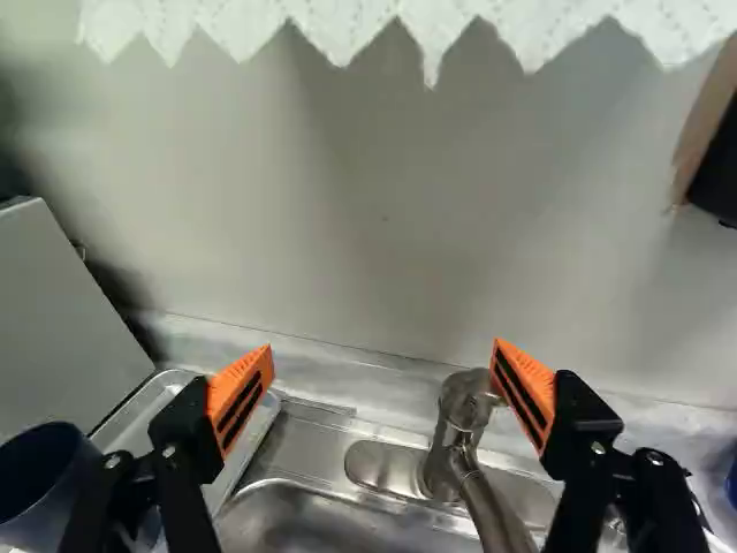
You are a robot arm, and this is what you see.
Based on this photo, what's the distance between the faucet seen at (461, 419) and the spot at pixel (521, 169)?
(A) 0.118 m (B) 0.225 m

B

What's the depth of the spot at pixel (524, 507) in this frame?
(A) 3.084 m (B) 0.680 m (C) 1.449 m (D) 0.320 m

D

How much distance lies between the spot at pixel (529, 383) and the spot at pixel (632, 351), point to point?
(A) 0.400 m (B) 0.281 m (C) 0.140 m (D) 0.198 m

B

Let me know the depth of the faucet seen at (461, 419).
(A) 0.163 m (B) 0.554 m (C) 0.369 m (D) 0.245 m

D

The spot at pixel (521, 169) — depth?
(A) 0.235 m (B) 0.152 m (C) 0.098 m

A

